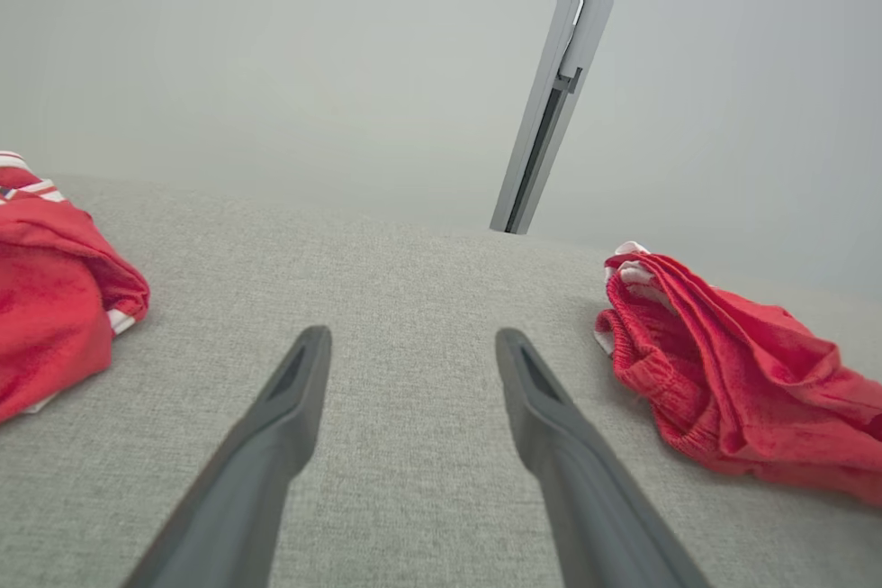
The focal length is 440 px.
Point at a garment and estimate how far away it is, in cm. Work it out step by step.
Pixel: (752, 387)
Edges: (745, 475), (810, 332)
Size in the image = sqrt((810 - 745)^2 + (475 - 332)^2) = 157 px
Real size ≈ 7.6 cm
Distance from the camera = focal length * real size / size in the image = 440 * 7.6 / 157 = 21.3 cm
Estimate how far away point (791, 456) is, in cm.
19.5
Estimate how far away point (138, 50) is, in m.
0.573
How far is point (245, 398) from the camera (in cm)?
20.4
